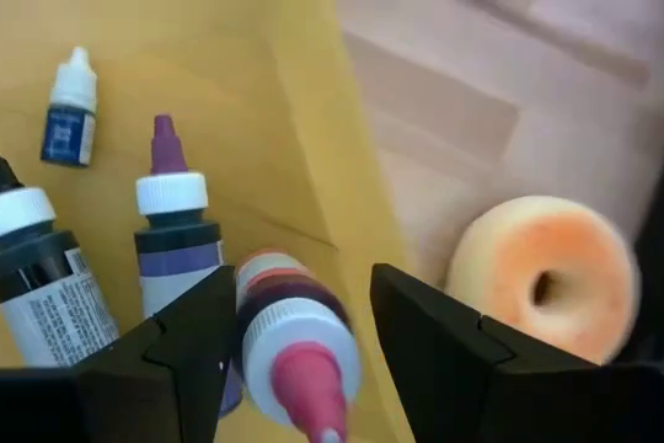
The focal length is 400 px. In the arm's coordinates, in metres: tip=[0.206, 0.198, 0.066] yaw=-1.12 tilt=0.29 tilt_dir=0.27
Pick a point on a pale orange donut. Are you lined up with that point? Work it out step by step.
Pale orange donut: at (541, 277)
Where the gripper would land: (314, 290)
Error right in the picture ≈ 0.120 m
Error up in the picture ≈ -0.012 m, after correcting for the viewing angle (in raw pixels, the point is above the landing spot)
Picture right, in the arm's axes = (cos(yaw), sin(yaw)) = (cos(-1.12), sin(-1.12)) = (0.436, -0.900)
Picture up, in the arm's axes = (-sin(yaw), cos(yaw)) = (0.900, 0.436)
Move = error right · picture right + error up · picture up = 0.120 · (0.436, -0.900) + (-0.012) · (0.900, 0.436) = (0.042, -0.113) m
New position = tip + move = (0.206, 0.198) + (0.042, -0.113) = (0.248, 0.085) m
Length of the move = √(0.042² + (-0.113)²) = 0.121 m
Lined up (within 0.02 m)? 0.121 ≥ 0.02, so no
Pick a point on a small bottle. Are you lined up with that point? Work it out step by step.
Small bottle: at (284, 307)
Where the gripper would land: (314, 290)
Error right in the picture ≈ -0.009 m
Error up in the picture ≈ 0.001 m
Picture right, in the arm's axes = (cos(yaw), sin(yaw)) = (cos(-1.12), sin(-1.12)) = (0.436, -0.900)
Picture up, in the arm's axes = (-sin(yaw), cos(yaw)) = (0.900, 0.436)
Move = error right · picture right + error up · picture up = -0.009 · (0.436, -0.900) + 0.001 · (0.900, 0.436) = (-0.003, 0.009) m
New position = tip + move = (0.206, 0.198) + (-0.003, 0.009) = (0.203, 0.207) m
Length of the move = √((-0.003)² + 0.009²) = 0.009 m
Lined up (within 0.02 m)? 0.009 < 0.02, so yes
